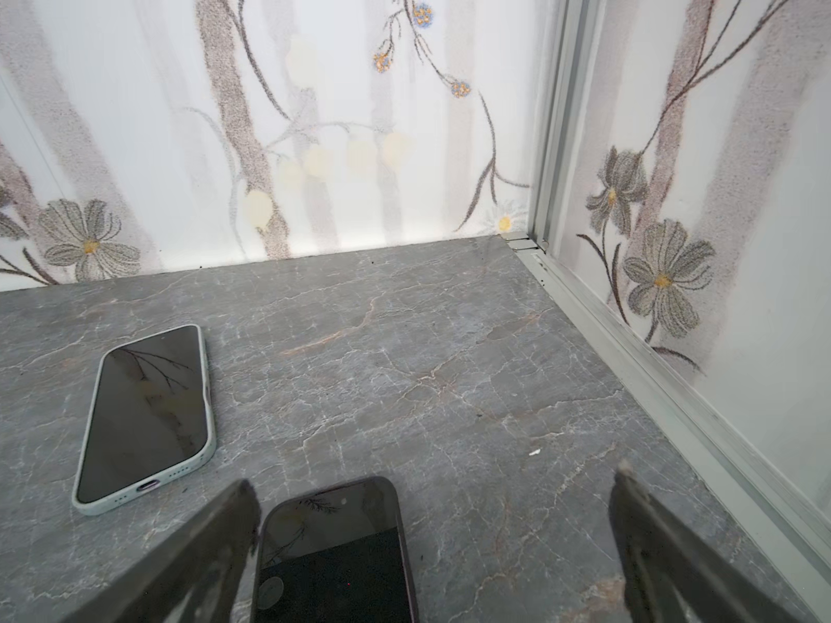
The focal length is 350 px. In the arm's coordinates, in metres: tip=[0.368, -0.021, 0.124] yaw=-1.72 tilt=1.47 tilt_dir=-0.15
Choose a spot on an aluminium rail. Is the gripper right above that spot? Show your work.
Aluminium rail: pixel (674, 389)
Going straight down, the gripper lands: below the image
Gap right in the image: about 0.215 m
Gap up in the image: about 0.170 m
Image right, in the arm's axes = (cos(yaw), sin(yaw)) = (cos(-1.72), sin(-1.72)) = (-0.149, -0.989)
Image up, in the arm's axes = (-sin(yaw), cos(yaw)) = (0.989, -0.149)
Move = gap right * image right + gap up * image up = 0.215 * (-0.149, -0.989) + 0.170 * (0.989, -0.149) = (0.136, -0.238) m
Goal = tip + move = (0.368, -0.021) + (0.136, -0.238) = (0.504, -0.259) m
Distance to move = sqrt(0.136^2 + (-0.238)^2) = 0.274 m
Lined up (within 0.02 m)? 0.274 >= 0.02, so no
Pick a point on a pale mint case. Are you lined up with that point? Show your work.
Pale mint case: pixel (145, 415)
Going straight down, the gripper lands: below the image
Gap right in the image: about -0.206 m
Gap up in the image: about 0.122 m
Image right, in the arm's axes = (cos(yaw), sin(yaw)) = (cos(-1.72), sin(-1.72)) = (-0.149, -0.989)
Image up, in the arm's axes = (-sin(yaw), cos(yaw)) = (0.989, -0.149)
Move = gap right * image right + gap up * image up = -0.206 * (-0.149, -0.989) + 0.122 * (0.989, -0.149) = (0.151, 0.186) m
Goal = tip + move = (0.368, -0.021) + (0.151, 0.186) = (0.519, 0.165) m
Distance to move = sqrt(0.151^2 + 0.186^2) = 0.240 m
Lined up (within 0.02 m)? 0.240 >= 0.02, so no
